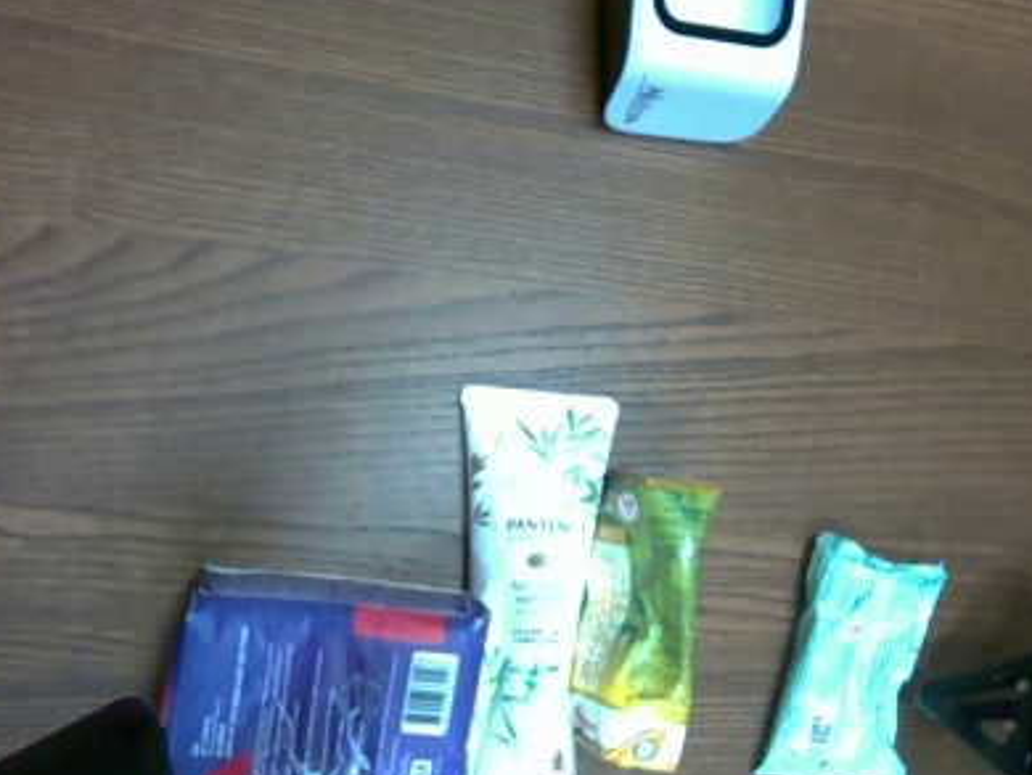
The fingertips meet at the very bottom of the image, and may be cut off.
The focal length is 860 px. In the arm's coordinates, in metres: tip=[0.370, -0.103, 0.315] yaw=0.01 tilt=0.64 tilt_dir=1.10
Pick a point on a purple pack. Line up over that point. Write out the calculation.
Purple pack: pixel (321, 694)
Where the gripper would land: (378, 587)
Offset right in the picture: about -0.021 m
Offset up in the picture: about -0.040 m
Picture right, in the arm's axes = (cos(yaw), sin(yaw)) = (cos(0.01), sin(0.01)) = (1.000, 0.010)
Picture up, in the arm's axes = (-sin(yaw), cos(yaw)) = (-0.010, 1.000)
Move = offset right * picture right + offset up * picture up = -0.021 * (1.000, 0.010) + (-0.040) * (-0.010, 1.000) = (-0.021, -0.040) m
Target = tip + move = (0.370, -0.103) + (-0.021, -0.040) = (0.349, -0.143) m
Length of the move = sqrt((-0.021)^2 + (-0.040)^2) = 0.045 m
Lined up before the move (within 0.02 m)? 0.045 >= 0.02, so no
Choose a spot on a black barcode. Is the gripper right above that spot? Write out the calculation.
Black barcode: pixel (432, 675)
Where the gripper would land: (378, 587)
Offset right in the picture: about 0.022 m
Offset up in the picture: about -0.034 m
Picture right, in the arm's axes = (cos(yaw), sin(yaw)) = (cos(0.01), sin(0.01)) = (1.000, 0.010)
Picture up, in the arm's axes = (-sin(yaw), cos(yaw)) = (-0.010, 1.000)
Move = offset right * picture right + offset up * picture up = 0.022 * (1.000, 0.010) + (-0.034) * (-0.010, 1.000) = (0.022, -0.034) m
Target = tip + move = (0.370, -0.103) + (0.022, -0.034) = (0.392, -0.137) m
Length of the move = sqrt(0.022^2 + (-0.034)^2) = 0.040 m
Lined up (within 0.02 m)? 0.040 >= 0.02, so no
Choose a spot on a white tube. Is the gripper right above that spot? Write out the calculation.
White tube: pixel (538, 432)
Where the gripper would land: (378, 587)
Offset right in the picture: about 0.074 m
Offset up in the picture: about 0.072 m
Picture right, in the arm's axes = (cos(yaw), sin(yaw)) = (cos(0.01), sin(0.01)) = (1.000, 0.010)
Picture up, in the arm's axes = (-sin(yaw), cos(yaw)) = (-0.010, 1.000)
Move = offset right * picture right + offset up * picture up = 0.074 * (1.000, 0.010) + 0.072 * (-0.010, 1.000) = (0.073, 0.073) m
Target = tip + move = (0.370, -0.103) + (0.073, 0.073) = (0.443, -0.030) m
Length of the move = sqrt(0.073^2 + 0.073^2) = 0.103 m
Lined up (within 0.02 m)? 0.103 >= 0.02, so no
